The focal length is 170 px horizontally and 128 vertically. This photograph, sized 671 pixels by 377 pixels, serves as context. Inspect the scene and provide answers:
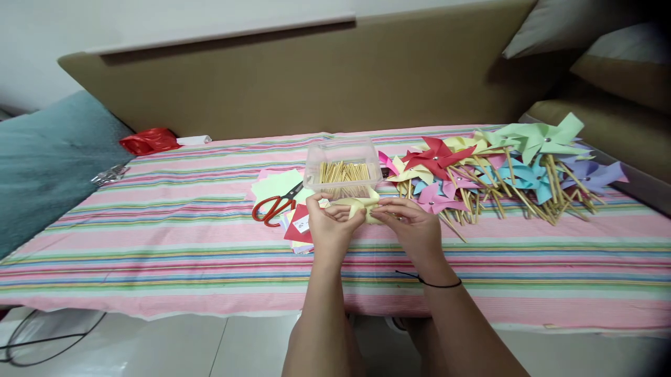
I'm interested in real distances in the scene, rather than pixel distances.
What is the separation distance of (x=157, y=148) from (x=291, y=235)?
2.640 feet

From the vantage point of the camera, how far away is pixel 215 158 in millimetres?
600

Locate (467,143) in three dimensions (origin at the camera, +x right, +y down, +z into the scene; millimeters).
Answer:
(293, -129, 355)

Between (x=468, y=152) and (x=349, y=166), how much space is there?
0.876ft

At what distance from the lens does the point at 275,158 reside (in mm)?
566

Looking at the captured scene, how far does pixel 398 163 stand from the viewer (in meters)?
0.41

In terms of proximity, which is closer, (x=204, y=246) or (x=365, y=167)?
(x=204, y=246)

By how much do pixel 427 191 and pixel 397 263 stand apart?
20.5 cm

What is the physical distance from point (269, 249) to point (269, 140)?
1.748 ft

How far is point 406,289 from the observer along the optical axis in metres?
0.28

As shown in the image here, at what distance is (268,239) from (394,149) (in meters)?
0.52

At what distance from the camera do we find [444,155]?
1.138 ft

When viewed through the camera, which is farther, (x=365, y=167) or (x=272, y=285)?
(x=365, y=167)

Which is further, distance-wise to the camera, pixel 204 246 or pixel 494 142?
pixel 204 246

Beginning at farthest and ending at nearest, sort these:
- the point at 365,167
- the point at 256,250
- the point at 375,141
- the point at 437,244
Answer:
the point at 375,141 > the point at 365,167 > the point at 256,250 > the point at 437,244

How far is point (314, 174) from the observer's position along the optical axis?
0.48m

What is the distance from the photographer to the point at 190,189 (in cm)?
50.2

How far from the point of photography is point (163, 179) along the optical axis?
0.55 meters

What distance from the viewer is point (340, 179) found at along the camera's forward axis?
0.45 metres

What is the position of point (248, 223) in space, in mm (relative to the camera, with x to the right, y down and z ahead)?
(-193, 108, 402)

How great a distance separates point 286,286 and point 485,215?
456 mm

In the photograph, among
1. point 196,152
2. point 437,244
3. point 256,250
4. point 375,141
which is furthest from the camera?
point 196,152

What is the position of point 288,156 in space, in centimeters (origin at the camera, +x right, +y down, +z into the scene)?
(-13.6, -14.6, 56.6)
